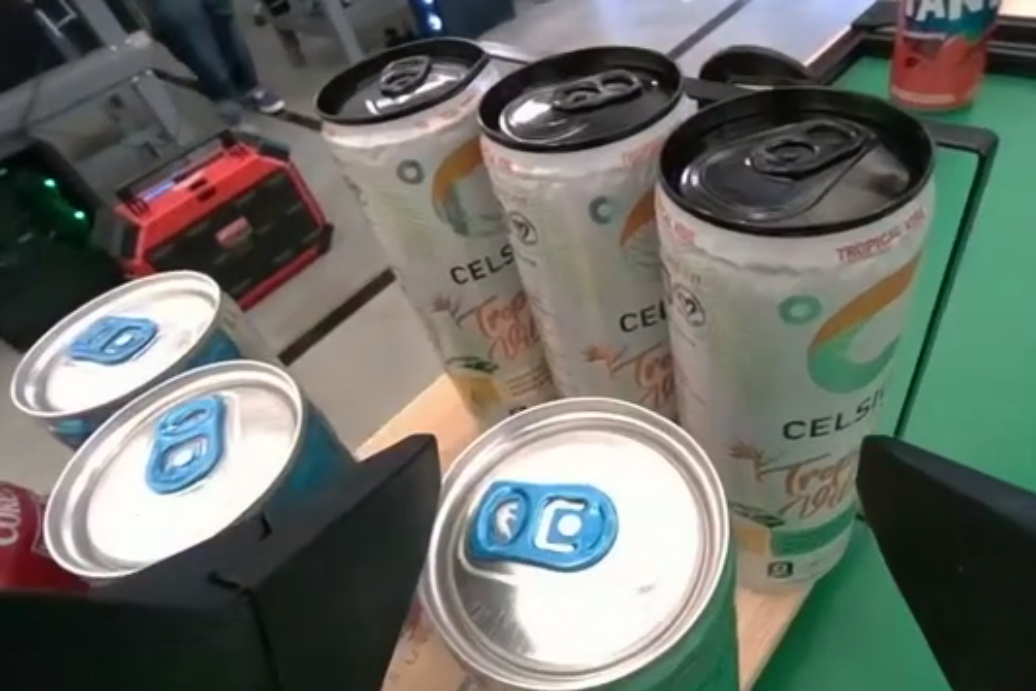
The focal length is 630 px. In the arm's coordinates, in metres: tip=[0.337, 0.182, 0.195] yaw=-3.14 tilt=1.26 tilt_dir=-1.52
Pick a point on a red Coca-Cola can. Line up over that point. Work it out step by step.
Red Coca-Cola can: at (10, 563)
Spot straight below the gripper: (649, 466)
Offset right in the picture ~ -0.148 m
Offset up in the picture ~ 0.008 m (measured parallel to the ground, though from here the point appears below the landing spot)
Picture right, in the arm's axes = (cos(yaw), sin(yaw)) = (cos(-3.14), sin(-3.14)) = (-1.000, -0.002)
Picture up, in the arm's axes = (-sin(yaw), cos(yaw)) = (0.002, -1.000)
Move = offset right * picture right + offset up * picture up = -0.148 * (-1.000, -0.002) + 0.008 * (0.002, -1.000) = (0.148, -0.008) m
Target = tip + move = (0.337, 0.182) + (0.148, -0.008) = (0.485, 0.174) m
Length of the move = sqrt(0.148**2 + (-0.008)**2) = 0.148 m
Lined up before the move (within 0.02 m)? 0.148 >= 0.02, so no
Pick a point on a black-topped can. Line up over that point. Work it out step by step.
Black-topped can: at (579, 115)
Spot straight below the gripper: (649, 466)
Offset right in the picture ~ -0.008 m
Offset up in the picture ~ 0.086 m
Picture right, in the arm's axes = (cos(yaw), sin(yaw)) = (cos(-3.14), sin(-3.14)) = (-1.000, -0.002)
Picture up, in the arm's axes = (-sin(yaw), cos(yaw)) = (0.002, -1.000)
Move = offset right * picture right + offset up * picture up = -0.008 * (-1.000, -0.002) + 0.086 * (0.002, -1.000) = (0.008, -0.086) m
Target = tip + move = (0.337, 0.182) + (0.008, -0.086) = (0.345, 0.096) m
Length of the move = sqrt(0.008**2 + (-0.086)**2) = 0.086 m
Lined up before the move (within 0.02 m)? 0.086 >= 0.02, so no
